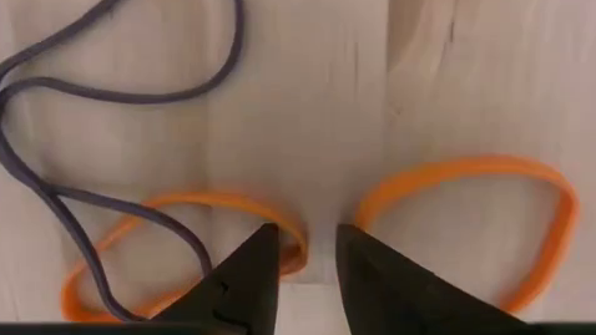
Along the viewing direction, how far away is point (319,259)? A rough figure will do.
Answer:
roughly 10 cm
what depth is point (506,76) at
A rough figure will do.
Answer:
roughly 8 cm
is point (236,280) closer than 20 cm to the camera
Answer:
yes
Which is the far one, point (144,247) or point (480,306)?
Answer:
point (144,247)
Give me the range from the camera to point (195,306). A rough figure will do.
Answer:
roughly 6 cm
